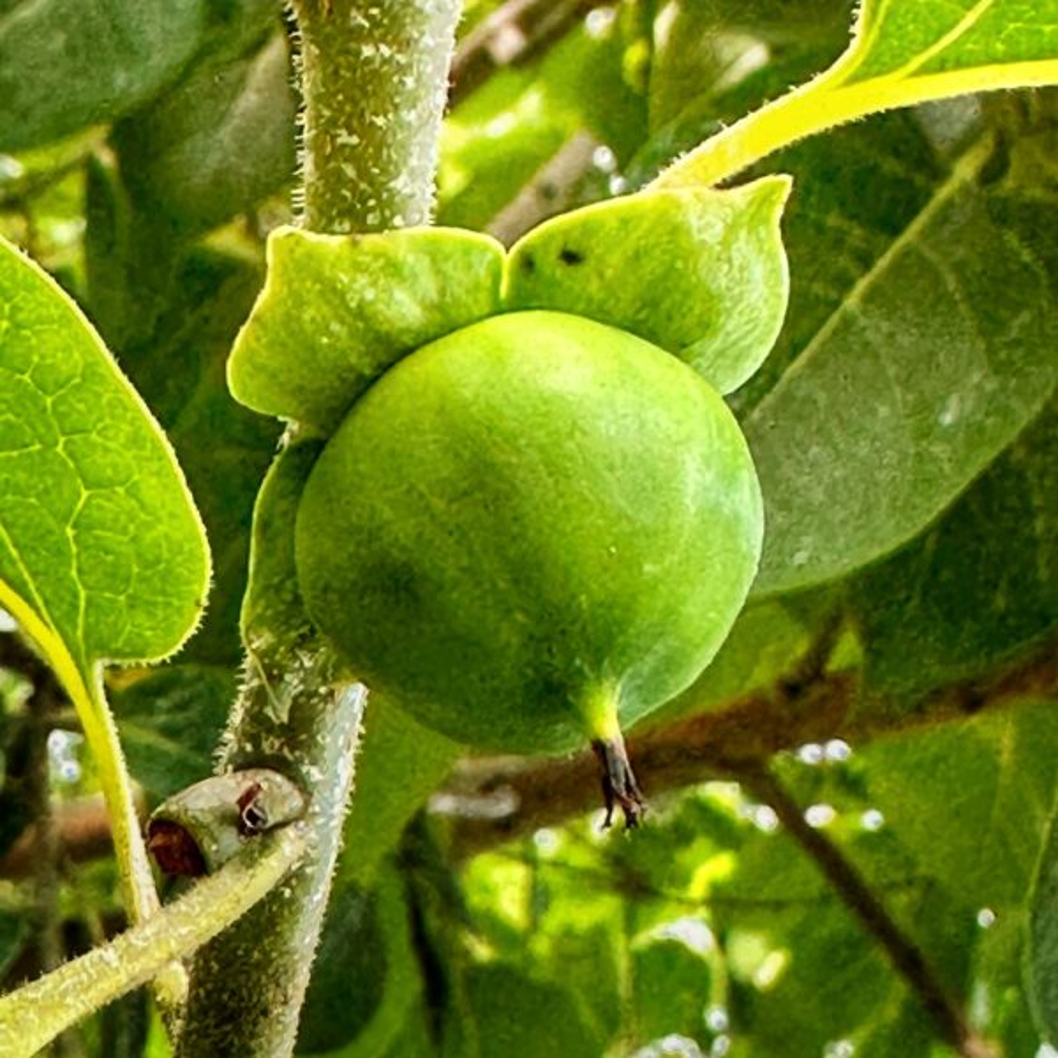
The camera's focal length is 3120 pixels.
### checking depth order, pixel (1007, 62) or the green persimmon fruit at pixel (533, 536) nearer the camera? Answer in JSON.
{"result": "green persimmon fruit at pixel (533, 536)"}

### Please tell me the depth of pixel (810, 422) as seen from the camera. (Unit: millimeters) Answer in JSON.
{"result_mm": 198}

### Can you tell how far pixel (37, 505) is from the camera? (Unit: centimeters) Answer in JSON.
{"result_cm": 14.9}

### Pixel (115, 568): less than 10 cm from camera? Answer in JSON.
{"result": false}

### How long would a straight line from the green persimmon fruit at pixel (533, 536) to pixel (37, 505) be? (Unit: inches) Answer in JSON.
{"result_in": 1.1}

